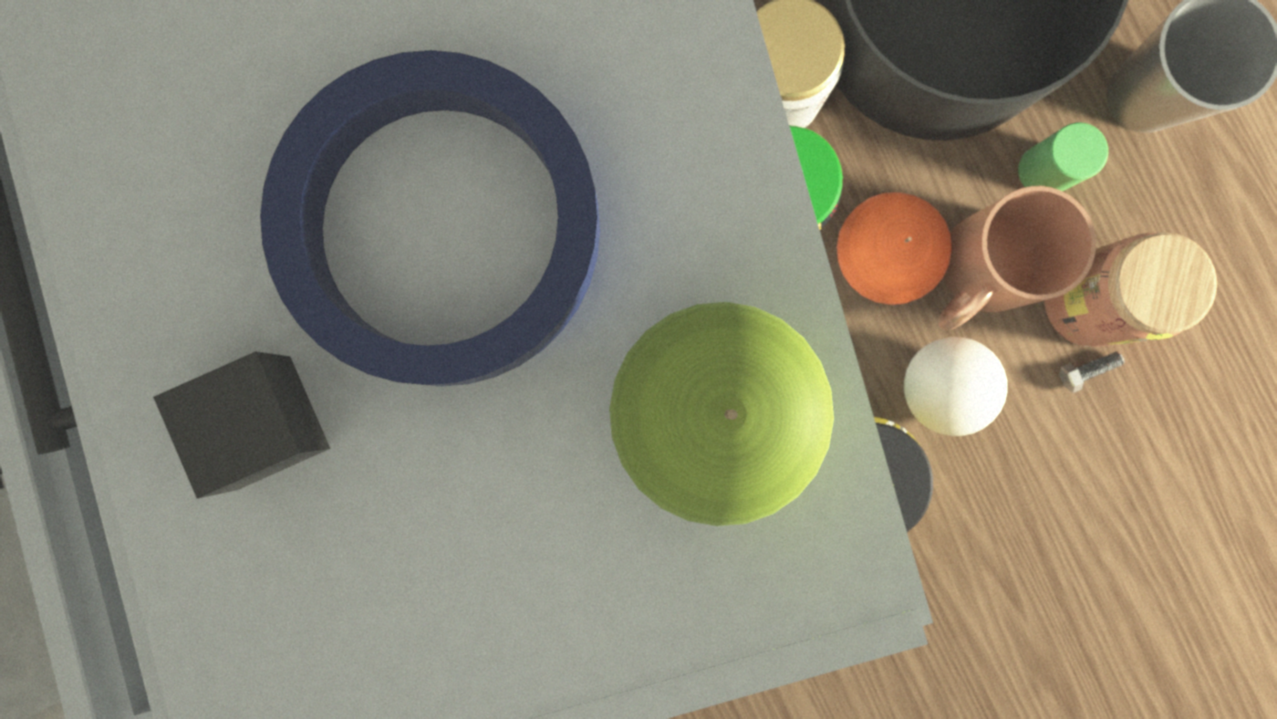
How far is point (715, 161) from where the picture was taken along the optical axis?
0.348 meters

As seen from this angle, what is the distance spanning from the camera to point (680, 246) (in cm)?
34.7

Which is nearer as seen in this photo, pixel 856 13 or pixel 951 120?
pixel 951 120

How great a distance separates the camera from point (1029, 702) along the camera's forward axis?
0.831 meters

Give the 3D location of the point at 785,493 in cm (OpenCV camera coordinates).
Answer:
(4.0, 3.6, 29.8)

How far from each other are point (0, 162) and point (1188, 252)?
26.97 inches

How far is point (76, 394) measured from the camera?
0.358 m

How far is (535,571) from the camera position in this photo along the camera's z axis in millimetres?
342

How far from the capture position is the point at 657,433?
29.0 centimetres

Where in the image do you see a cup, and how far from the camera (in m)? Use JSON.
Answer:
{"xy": [1200, 61], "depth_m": 0.814}

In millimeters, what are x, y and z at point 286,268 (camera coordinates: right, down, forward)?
(-103, -27, 322)

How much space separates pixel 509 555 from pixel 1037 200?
22.18 inches

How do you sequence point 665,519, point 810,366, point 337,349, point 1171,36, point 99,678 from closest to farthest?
point 810,366 → point 337,349 → point 665,519 → point 99,678 → point 1171,36

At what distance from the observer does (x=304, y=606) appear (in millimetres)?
342

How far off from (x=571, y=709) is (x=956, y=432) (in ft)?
1.696

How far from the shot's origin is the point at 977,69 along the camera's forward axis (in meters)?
0.847

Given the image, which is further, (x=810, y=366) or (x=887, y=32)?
(x=887, y=32)

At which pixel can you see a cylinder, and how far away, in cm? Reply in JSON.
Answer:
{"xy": [1064, 158], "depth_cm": 77.9}

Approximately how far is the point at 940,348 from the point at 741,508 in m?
0.530
